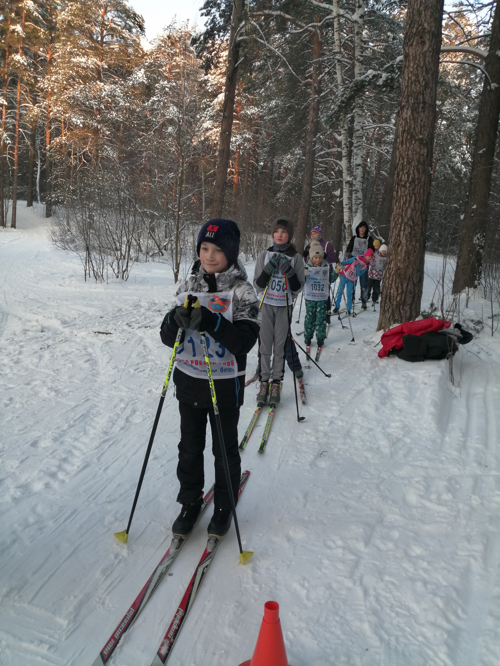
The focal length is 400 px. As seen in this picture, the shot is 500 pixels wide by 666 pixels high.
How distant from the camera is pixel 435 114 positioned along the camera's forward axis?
5.85 metres

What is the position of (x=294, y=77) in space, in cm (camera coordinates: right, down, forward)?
(160, -925, 1452)

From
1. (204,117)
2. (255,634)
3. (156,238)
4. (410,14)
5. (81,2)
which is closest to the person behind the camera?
(255,634)

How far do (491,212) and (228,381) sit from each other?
38.0 ft

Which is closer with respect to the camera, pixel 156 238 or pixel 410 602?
pixel 410 602

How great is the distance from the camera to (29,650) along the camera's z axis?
1887 millimetres

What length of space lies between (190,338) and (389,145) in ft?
87.7

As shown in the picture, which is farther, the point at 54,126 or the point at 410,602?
the point at 54,126

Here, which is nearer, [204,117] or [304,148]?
[204,117]

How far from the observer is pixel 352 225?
1303cm

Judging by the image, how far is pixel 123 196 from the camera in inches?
535

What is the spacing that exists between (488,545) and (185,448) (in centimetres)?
203

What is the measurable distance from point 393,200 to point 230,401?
485 cm

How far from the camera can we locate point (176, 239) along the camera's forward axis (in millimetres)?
13117

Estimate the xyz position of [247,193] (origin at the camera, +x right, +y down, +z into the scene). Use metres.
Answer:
(-0.15, -8.13, 23.38)

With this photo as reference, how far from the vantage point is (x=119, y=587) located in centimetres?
226

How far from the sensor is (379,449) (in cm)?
385

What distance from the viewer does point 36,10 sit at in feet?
82.8

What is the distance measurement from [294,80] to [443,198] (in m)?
7.11

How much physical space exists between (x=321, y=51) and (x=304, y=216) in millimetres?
5412

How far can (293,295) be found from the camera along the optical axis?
5.02 m

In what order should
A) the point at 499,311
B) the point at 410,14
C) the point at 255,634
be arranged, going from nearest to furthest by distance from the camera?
the point at 255,634
the point at 410,14
the point at 499,311

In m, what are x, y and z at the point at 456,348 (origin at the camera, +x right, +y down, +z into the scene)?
(2.66, 0.20, 5.17)
